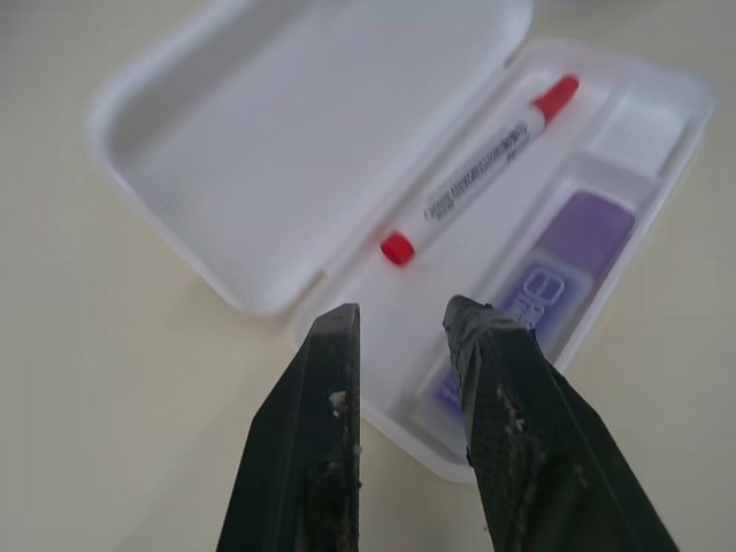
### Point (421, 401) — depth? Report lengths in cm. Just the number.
16.5

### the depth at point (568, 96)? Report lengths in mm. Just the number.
217

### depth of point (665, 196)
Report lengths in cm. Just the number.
19.3

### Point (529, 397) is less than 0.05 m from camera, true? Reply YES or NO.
NO

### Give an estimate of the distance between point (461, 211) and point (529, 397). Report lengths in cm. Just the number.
14.1

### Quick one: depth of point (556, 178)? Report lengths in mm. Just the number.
202

